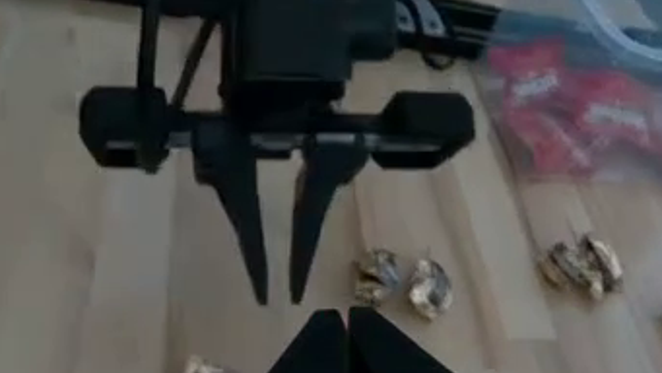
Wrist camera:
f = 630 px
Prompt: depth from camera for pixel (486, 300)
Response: Approximately 457 millimeters

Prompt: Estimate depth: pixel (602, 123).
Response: Approximately 515 millimeters

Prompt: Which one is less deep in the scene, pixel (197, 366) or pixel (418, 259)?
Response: Pixel (197, 366)

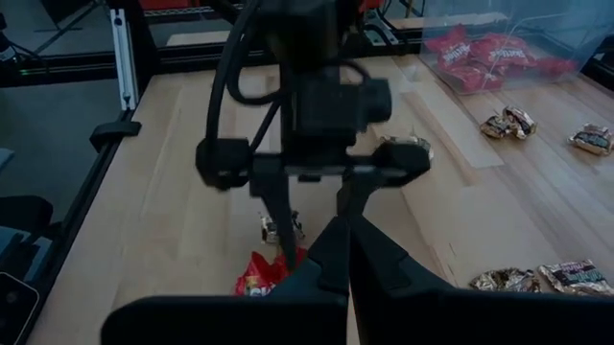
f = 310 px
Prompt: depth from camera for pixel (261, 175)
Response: Approximately 226 millimeters

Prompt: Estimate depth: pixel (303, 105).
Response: Approximately 200 millimeters

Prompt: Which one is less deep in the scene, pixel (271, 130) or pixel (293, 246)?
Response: Pixel (293, 246)

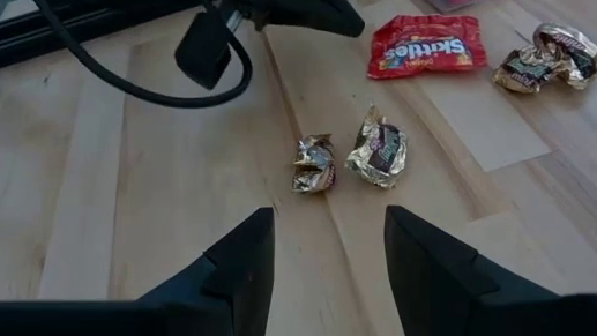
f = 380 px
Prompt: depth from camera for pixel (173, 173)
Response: Approximately 263 millimeters

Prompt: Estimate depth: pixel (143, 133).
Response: Approximately 294 millimeters

